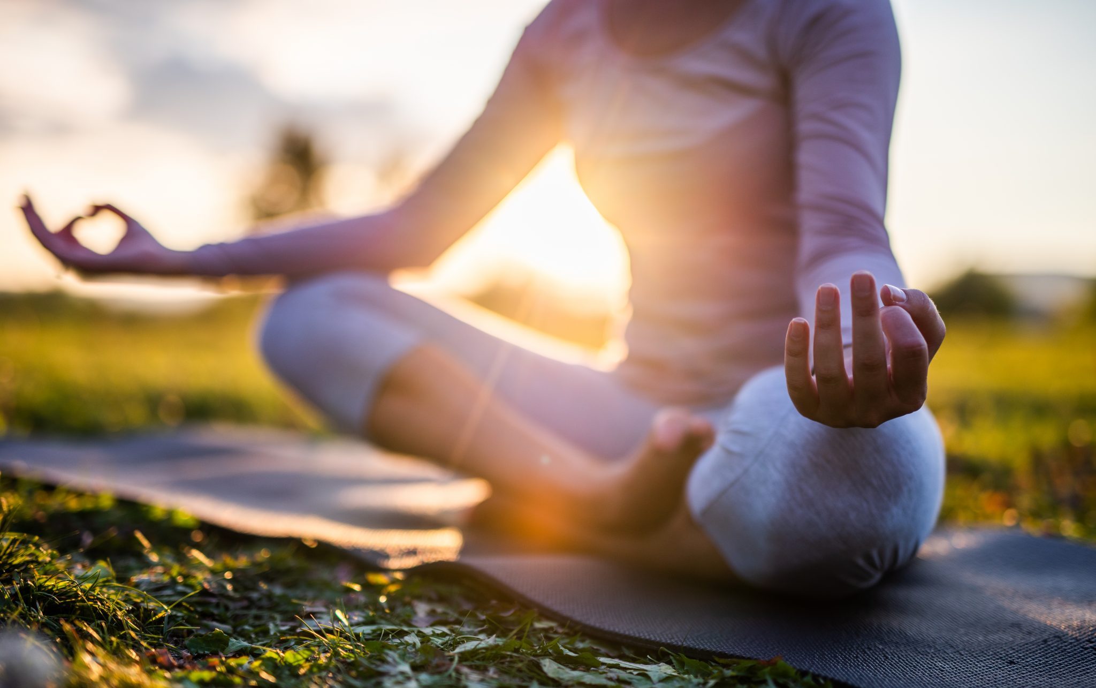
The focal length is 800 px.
[request] Which one is more in the foreground, the white leggings or the surface at (662, 214)?
[reply] white leggings
[request] Is the camera closer to the surface at (780, 470) than to the surface at (438, 405)? Return a boolean.
[reply] true
[request] How far back from the lens is the surface at (774, 530)? [centimetres] Digits only.
[reply] 73.5
[request] Measure the straight-line distance from the surface at (662, 214) to the white leggings at (732, 492). [centimetres] Digits only.
[reply] 37.7
[request] Any idea how far the surface at (774, 530) is from the surface at (780, 470)? [centimetres] Digits only.
[reply] 5.6
